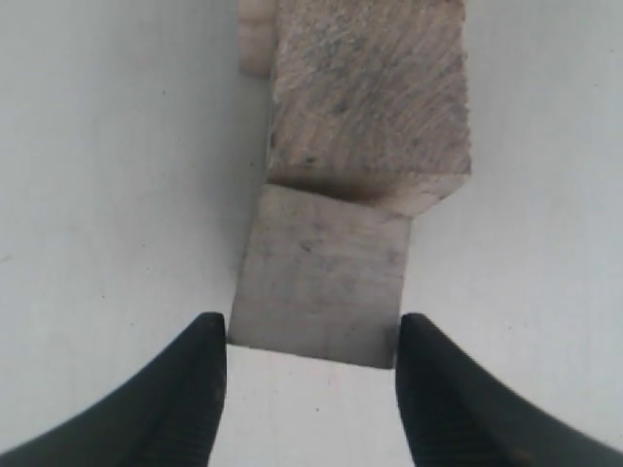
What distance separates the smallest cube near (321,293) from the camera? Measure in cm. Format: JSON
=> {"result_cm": 11.0}
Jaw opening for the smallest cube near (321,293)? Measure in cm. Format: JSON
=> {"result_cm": 3.8}
